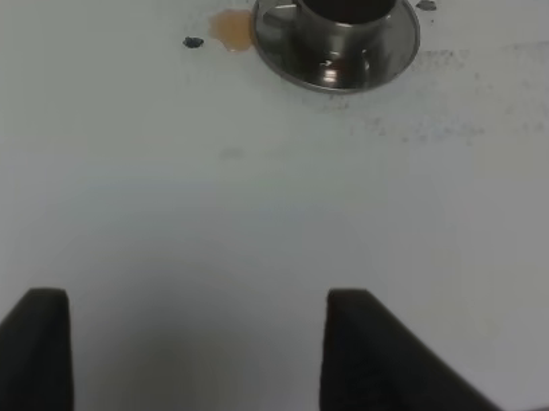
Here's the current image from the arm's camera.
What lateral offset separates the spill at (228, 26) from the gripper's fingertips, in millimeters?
Right by 26 mm.
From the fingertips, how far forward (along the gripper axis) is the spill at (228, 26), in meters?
0.345 m.
